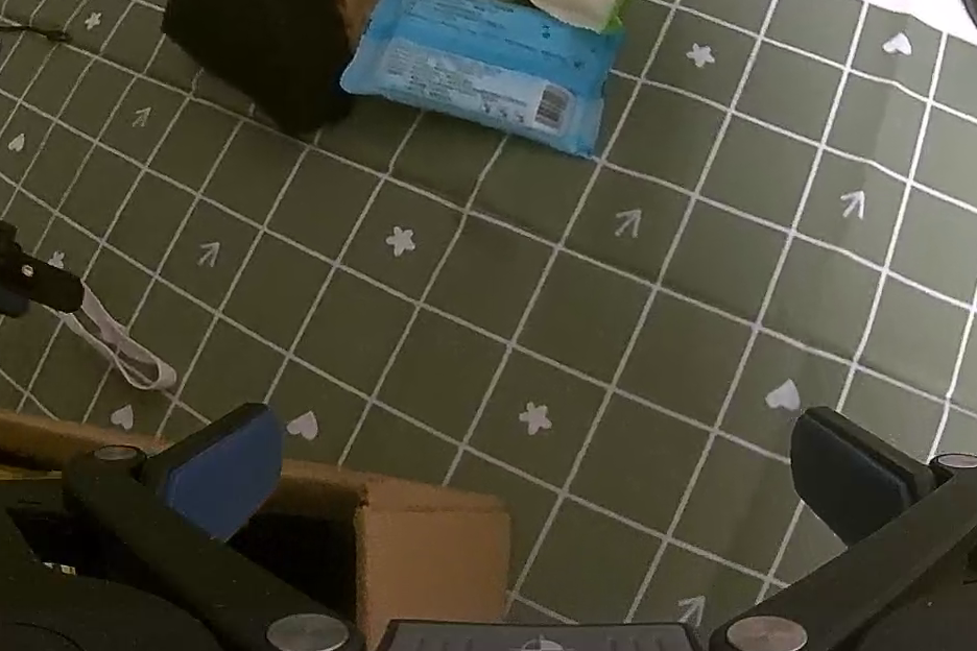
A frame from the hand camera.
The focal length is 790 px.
(1) I'm wondering how far the cardboard box near (407, 551) is from the blue wipes pack near (506, 66).
Solution: About 24.4 cm
(2) Of the cardboard box near (407, 551) and the blue wipes pack near (506, 66), which is a longer way from the camera?
Solution: The blue wipes pack
(3) I need the length of the blue wipes pack near (506, 66).
Solution: About 11.9 cm
